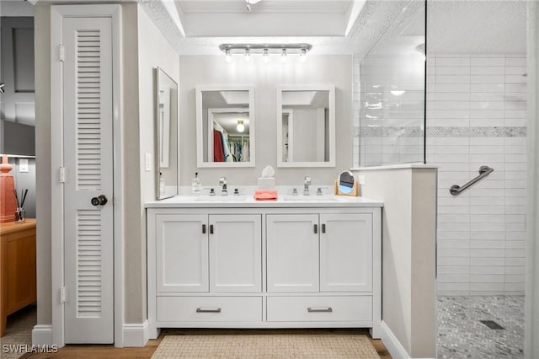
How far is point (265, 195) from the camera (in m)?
2.49
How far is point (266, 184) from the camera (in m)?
2.67
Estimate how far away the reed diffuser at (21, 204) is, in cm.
247.7
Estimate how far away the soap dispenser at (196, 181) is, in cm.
284.1
